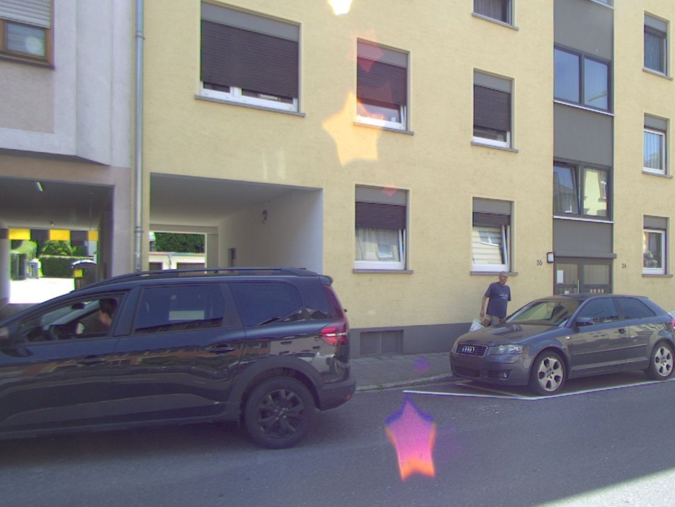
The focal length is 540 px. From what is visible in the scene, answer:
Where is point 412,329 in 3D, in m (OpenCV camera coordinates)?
(1.58, 1.53, 11.11)

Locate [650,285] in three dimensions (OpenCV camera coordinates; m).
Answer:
(8.90, 0.87, 14.41)

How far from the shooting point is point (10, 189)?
12414 mm

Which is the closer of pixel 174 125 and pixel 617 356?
pixel 617 356

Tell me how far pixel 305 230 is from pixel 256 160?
1.76 m

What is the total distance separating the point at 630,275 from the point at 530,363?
873 centimetres

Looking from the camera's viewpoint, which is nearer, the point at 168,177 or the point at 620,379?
the point at 620,379

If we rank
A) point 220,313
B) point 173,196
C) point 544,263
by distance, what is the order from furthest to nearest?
point 173,196, point 544,263, point 220,313

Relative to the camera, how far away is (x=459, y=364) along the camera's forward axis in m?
7.86

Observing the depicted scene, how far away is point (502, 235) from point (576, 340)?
5157 millimetres

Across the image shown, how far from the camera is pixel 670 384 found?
7.49m

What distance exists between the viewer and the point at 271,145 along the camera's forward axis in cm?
995

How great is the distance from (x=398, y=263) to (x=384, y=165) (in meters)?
1.93

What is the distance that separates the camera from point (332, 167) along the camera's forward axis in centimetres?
1044

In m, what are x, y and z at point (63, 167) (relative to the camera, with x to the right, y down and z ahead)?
(-4.02, -1.21, 8.65)

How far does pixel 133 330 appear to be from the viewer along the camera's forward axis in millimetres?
5079

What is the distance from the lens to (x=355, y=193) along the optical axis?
1079 cm

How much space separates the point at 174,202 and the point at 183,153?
20.1ft

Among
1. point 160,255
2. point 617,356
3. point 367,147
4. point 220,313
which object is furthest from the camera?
point 160,255

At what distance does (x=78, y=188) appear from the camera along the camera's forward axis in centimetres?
1202

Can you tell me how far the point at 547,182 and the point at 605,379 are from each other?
5991 mm

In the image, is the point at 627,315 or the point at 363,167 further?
the point at 363,167

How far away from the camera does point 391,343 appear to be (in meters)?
11.0
